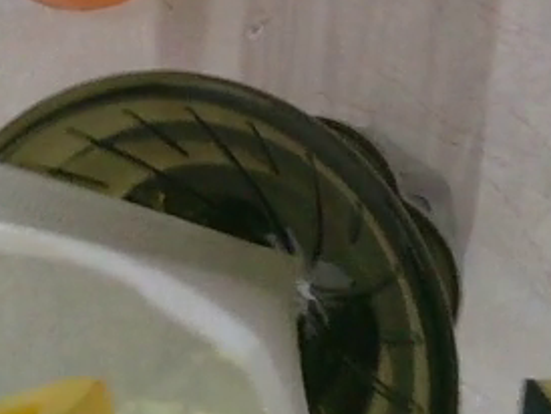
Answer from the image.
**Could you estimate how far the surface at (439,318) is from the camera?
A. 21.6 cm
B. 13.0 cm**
B

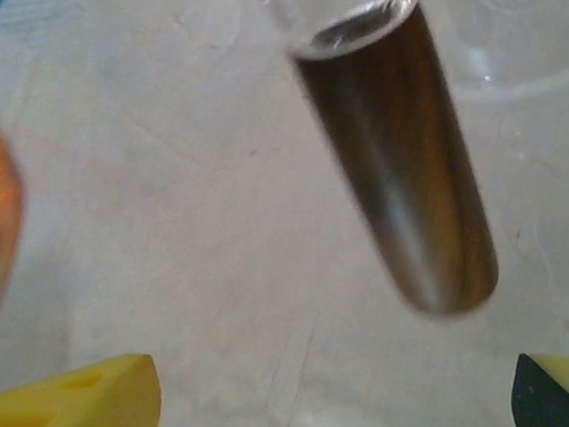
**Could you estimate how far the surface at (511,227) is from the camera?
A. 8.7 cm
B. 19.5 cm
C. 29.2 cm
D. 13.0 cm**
D

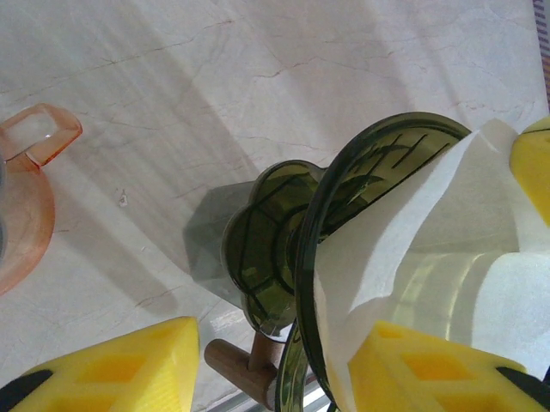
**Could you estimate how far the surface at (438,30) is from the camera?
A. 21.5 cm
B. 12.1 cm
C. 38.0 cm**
C

